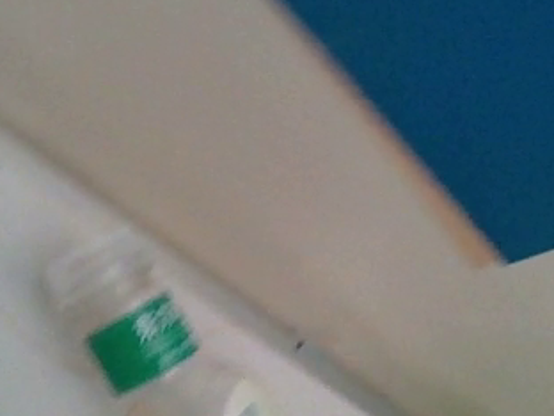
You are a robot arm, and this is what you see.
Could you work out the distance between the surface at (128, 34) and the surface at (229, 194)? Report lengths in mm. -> 96
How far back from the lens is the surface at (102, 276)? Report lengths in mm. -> 275
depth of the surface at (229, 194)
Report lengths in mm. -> 351
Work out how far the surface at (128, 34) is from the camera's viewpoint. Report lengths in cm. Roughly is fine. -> 29
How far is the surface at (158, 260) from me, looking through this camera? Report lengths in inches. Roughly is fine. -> 14
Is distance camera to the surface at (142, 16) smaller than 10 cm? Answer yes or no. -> no
